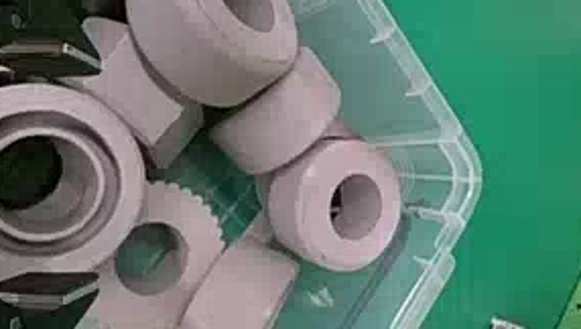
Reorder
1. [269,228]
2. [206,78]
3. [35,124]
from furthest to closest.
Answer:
[269,228] > [206,78] > [35,124]

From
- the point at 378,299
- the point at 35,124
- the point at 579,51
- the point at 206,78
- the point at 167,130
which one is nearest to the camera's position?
the point at 35,124

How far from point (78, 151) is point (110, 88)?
39 millimetres

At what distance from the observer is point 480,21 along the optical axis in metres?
0.554

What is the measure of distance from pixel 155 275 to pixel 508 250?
19.02 inches

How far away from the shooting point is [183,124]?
0.917ft

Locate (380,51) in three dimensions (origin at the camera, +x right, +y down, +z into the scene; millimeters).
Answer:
(61, -76, 297)

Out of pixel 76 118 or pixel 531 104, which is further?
pixel 531 104

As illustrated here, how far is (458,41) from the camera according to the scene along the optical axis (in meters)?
0.536

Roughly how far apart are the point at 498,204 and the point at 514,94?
15.1cm

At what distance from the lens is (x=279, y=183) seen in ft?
1.050

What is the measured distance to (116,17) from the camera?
0.912 feet

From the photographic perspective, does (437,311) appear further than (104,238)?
Yes

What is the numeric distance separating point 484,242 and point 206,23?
489 millimetres

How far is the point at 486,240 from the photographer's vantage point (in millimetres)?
571

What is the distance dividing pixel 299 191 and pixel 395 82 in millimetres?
103

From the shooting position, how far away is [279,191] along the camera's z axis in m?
0.317

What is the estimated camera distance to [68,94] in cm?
21.7

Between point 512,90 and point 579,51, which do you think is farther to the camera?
point 579,51

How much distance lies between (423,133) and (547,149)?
16.02 inches

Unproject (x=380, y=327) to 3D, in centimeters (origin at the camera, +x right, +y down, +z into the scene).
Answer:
(6.3, 11.3, 30.1)

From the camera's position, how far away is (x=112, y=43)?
9.65 inches

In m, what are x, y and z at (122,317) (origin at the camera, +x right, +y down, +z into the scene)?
(-0.110, 0.101, 0.284)
